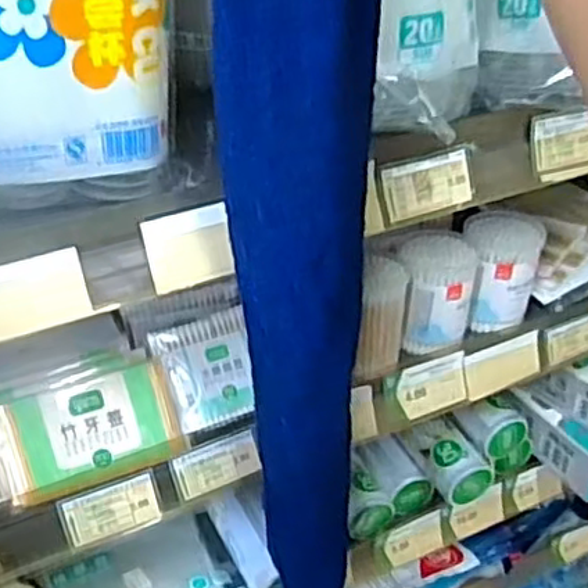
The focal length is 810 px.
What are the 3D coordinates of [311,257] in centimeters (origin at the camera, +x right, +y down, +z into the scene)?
(0.8, -1.7, 40.4)

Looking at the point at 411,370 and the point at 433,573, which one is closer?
the point at 411,370

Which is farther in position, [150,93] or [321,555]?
[321,555]

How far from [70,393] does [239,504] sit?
19.3cm

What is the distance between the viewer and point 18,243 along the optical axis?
41.5 cm

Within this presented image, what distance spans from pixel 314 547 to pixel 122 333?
0.635 feet

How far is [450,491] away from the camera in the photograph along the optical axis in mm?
654

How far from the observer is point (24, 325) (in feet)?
1.30

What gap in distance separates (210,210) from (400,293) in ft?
0.61

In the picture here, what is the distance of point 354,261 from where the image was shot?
429 millimetres

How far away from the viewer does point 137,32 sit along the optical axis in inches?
15.34

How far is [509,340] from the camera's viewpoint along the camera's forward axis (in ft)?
2.08

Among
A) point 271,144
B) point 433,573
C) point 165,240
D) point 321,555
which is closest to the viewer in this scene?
point 271,144

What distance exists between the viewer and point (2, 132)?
386 millimetres

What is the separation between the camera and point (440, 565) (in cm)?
75.7

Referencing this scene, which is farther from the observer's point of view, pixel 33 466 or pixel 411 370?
pixel 411 370

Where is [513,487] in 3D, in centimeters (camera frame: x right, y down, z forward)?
(20.3, 18.0, 74.0)

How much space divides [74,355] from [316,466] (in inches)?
6.77

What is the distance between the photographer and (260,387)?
458 mm

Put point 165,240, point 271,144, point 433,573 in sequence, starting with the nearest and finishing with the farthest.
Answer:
point 271,144 → point 165,240 → point 433,573

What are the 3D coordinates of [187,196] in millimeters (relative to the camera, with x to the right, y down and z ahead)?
(-59, -52, 453)

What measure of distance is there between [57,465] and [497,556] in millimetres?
494

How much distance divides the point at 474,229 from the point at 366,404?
152 millimetres
